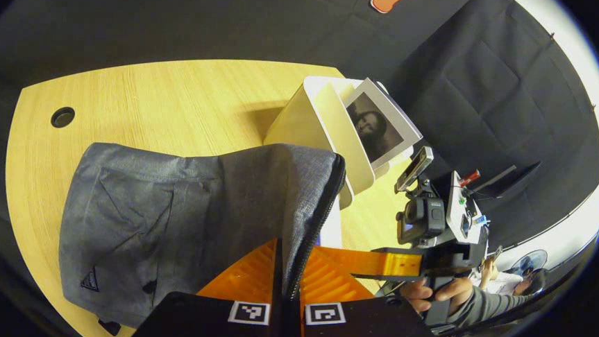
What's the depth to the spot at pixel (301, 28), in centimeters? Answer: 55.0 centimeters.
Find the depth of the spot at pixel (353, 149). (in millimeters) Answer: 422 millimeters.
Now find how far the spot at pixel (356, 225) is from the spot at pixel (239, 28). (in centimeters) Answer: 63.8 centimeters.
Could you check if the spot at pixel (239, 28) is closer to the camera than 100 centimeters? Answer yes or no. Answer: Yes.
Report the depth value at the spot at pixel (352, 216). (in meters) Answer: 0.527 meters.
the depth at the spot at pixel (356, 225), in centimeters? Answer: 52.0 centimeters.
